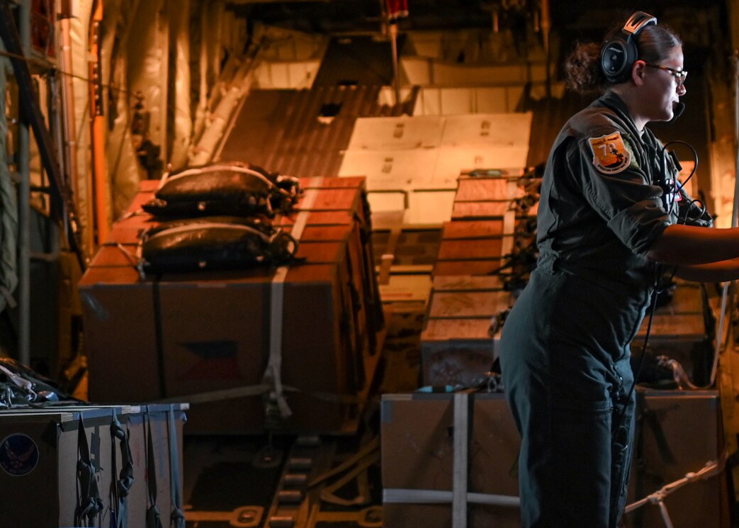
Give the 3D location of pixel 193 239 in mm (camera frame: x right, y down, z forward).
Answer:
(-1003, -141, 8306)

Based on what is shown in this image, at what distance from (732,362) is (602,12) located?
6500 millimetres

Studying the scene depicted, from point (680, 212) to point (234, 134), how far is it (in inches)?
364

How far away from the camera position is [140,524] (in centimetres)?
481

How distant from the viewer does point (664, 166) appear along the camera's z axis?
14.2 ft

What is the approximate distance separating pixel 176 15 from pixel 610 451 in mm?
9388

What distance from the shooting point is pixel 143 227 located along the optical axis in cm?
894

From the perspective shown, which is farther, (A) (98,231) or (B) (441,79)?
(B) (441,79)

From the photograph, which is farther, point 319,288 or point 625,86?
point 319,288

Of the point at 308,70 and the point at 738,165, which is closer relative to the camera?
the point at 738,165

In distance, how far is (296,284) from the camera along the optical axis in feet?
26.7

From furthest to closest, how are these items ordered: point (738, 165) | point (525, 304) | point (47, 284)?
point (47, 284), point (738, 165), point (525, 304)

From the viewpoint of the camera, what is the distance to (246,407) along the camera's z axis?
837 centimetres

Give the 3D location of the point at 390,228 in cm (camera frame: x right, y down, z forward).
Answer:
(17, -29, 1204)

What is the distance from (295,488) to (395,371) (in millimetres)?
1993

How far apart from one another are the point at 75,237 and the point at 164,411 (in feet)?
17.4

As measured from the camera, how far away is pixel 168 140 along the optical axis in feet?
41.2

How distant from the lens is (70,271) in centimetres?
1021

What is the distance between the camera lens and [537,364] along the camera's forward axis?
4.14 m

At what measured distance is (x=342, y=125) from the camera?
13.5 metres

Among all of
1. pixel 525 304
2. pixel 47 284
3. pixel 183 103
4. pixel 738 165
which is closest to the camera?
pixel 525 304

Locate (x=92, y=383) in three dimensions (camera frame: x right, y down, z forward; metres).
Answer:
(-1.61, 0.70, 8.50)

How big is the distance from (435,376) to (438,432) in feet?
6.15
